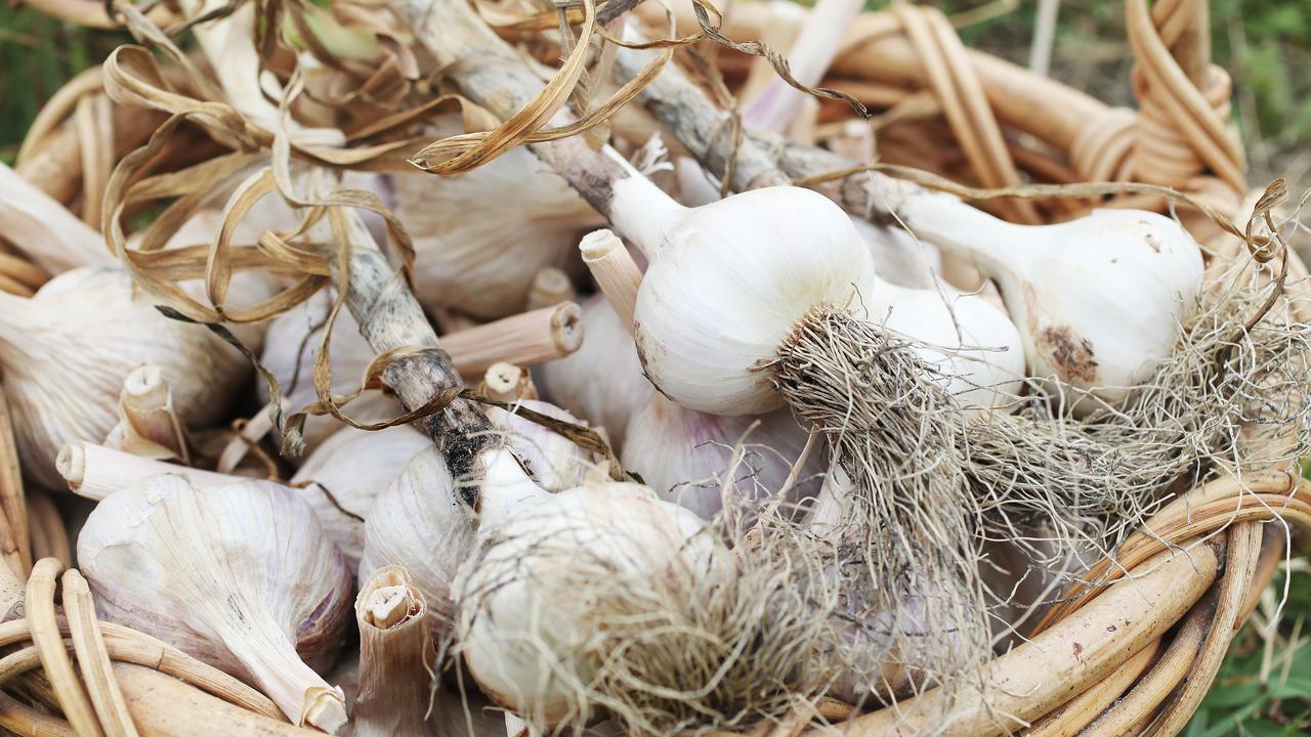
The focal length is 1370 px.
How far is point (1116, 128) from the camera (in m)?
0.40
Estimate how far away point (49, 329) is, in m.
0.33
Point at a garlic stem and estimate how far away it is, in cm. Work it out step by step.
Pixel: (120, 470)
Edge pixels: (55, 466), (234, 479)
Apparent span = √((234 − 55)² + (479 − 466)²) = 179 px
Real span ≈ 4.0 cm
Depth = focal length × real span ÷ apparent span = 1370 × 4.0 ÷ 179 = 30.6 cm
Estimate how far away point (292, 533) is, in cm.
28.7
